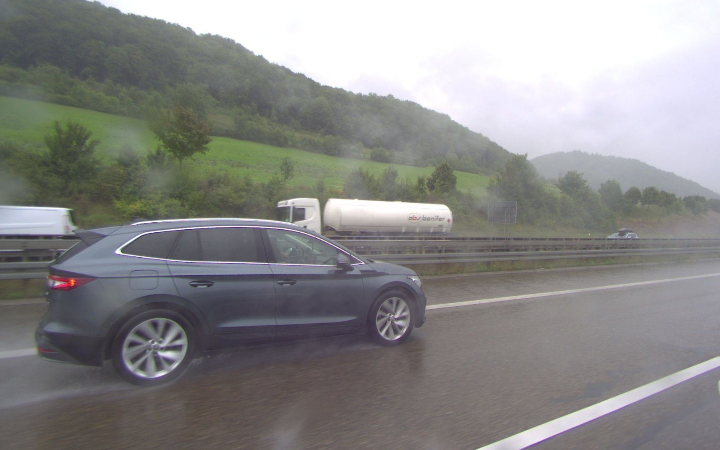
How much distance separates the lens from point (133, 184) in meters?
30.3

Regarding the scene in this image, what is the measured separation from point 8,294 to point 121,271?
2.59 feet

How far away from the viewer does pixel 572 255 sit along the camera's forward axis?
17.5m

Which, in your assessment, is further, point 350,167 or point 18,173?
point 350,167

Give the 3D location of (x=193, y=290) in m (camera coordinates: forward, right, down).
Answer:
(3.84, -1.66, 0.63)

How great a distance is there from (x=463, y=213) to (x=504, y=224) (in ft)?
74.2

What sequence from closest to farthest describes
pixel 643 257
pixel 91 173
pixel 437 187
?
pixel 643 257 < pixel 91 173 < pixel 437 187

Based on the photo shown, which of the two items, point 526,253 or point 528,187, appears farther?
point 528,187

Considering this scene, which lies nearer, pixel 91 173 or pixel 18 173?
pixel 18 173

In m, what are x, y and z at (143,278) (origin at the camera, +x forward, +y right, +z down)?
(3.63, -2.03, 0.48)

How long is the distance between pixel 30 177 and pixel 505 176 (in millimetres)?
51535

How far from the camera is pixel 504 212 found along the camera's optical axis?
4548cm

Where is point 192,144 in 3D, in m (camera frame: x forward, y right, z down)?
(34.69, -14.97, -6.94)

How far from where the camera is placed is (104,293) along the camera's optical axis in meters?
3.51

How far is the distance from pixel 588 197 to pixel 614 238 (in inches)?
2013

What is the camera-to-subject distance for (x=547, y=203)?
2285 inches

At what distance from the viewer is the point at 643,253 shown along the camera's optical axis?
20.8 metres

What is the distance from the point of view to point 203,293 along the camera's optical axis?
385 cm

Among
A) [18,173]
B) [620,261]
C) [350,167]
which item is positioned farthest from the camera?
[350,167]

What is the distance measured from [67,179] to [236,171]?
1268 centimetres

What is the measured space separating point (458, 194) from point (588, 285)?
41.2 meters

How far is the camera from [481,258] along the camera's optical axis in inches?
567

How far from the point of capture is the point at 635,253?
2008 cm
